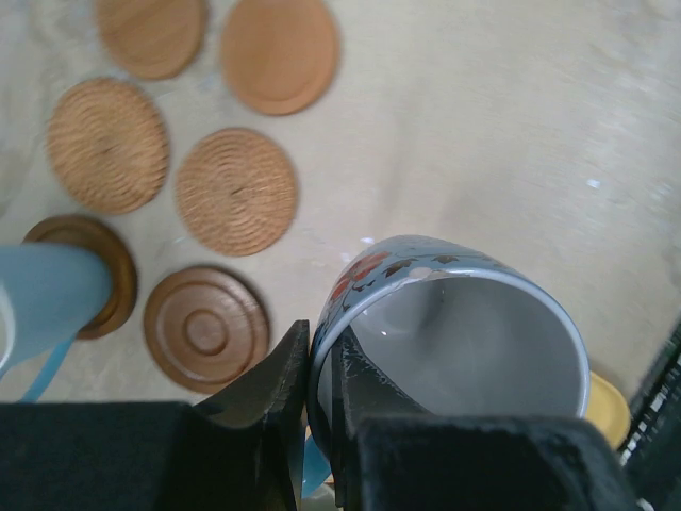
Q1. Now determine: the bare dark ringed wooden coaster at (205,326) or the grey-white flower-patterned ceramic mug at (468,351), which is farther from the camera?
A1. The bare dark ringed wooden coaster is more distant.

Q2. Say the depth of point (586,276). Measure in inches. A rough figure will do.
A2. Estimated at 12 inches.

Q3. If I'm looking through this camera, how far away is point (654,67), in inches? A rough figure will do.
A3. 11 inches, roughly.

Q4. Give me the depth of point (284,397). Measure in inches. A rough figure will do.
A4. It's roughly 3 inches from the lens.

Q5. what depth is point (253,178) at
Measure in inches. A rough figure will do.
A5. Point (253,178) sits about 13 inches away.

Q6. What is the distance between the camera and point (659,411), in inches? A rough figure will do.
A6. About 12 inches.

Q7. what depth is point (129,481) at
Measure in inches. A rough figure will do.
A7. 1 inch from the camera.

